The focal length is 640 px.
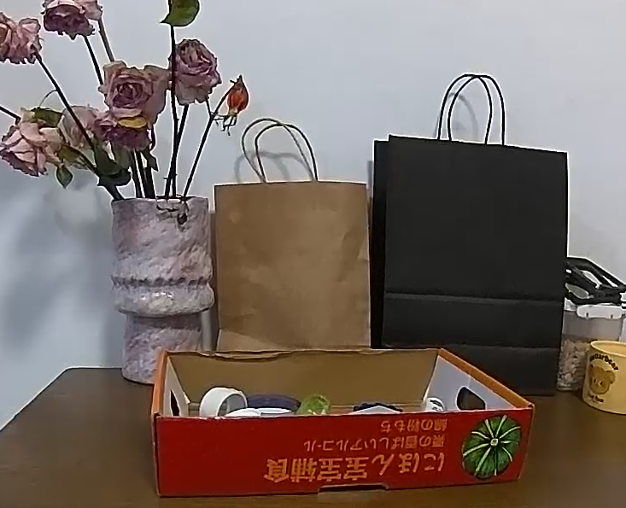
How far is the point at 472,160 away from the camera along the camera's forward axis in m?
0.813

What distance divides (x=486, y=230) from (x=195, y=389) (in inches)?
16.61

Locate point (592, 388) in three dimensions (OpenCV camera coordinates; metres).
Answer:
(0.379, 0.161, 0.782)

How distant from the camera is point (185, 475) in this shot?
0.475 metres

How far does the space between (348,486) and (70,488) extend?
23.5 centimetres

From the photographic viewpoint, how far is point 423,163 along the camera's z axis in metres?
0.810

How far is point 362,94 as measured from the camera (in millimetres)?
901

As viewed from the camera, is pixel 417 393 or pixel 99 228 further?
pixel 99 228

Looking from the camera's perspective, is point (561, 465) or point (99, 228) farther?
point (99, 228)

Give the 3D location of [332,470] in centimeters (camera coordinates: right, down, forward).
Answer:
(1.9, 17.5, 49.9)

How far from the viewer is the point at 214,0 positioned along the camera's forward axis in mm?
875

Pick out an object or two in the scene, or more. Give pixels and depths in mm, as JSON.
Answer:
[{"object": "rectangular cardboard box", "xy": [331, 457], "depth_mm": 497}]

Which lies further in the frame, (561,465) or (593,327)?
(593,327)

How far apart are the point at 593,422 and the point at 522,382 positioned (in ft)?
0.431

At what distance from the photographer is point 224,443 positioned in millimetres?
477

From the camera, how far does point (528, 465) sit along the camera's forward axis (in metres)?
0.576

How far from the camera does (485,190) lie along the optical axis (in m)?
0.813

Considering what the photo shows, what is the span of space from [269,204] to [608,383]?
508mm
